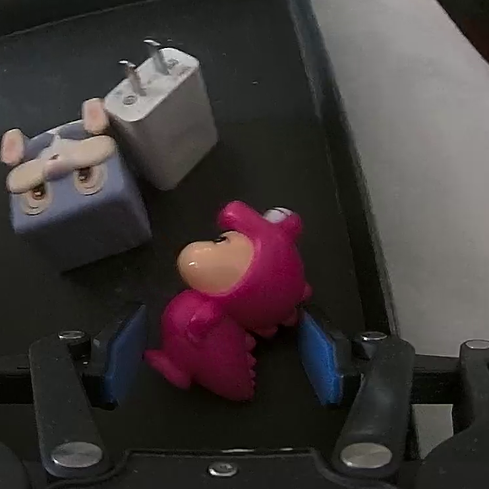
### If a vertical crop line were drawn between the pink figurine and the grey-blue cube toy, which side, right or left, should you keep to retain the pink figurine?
Right

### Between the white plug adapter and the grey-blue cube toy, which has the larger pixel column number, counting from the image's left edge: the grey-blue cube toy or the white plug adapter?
The white plug adapter

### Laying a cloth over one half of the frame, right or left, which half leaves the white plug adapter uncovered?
Right

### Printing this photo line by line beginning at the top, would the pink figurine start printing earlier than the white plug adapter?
No

